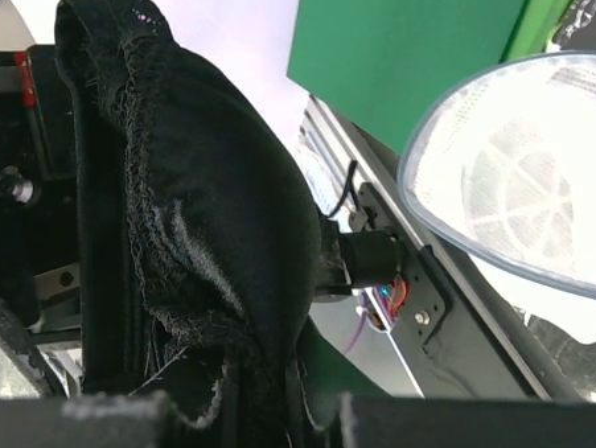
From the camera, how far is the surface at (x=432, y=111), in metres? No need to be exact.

The camera is 0.35 m from the surface at (x=432, y=111).

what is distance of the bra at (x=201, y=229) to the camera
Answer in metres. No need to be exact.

It's about 0.11 m away.

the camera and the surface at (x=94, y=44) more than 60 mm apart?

yes

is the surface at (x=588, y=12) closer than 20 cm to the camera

no

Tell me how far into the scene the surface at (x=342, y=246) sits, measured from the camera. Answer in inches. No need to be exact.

21 in from the camera.

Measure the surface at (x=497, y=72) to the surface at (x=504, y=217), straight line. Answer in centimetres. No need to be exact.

The distance is about 13 cm.

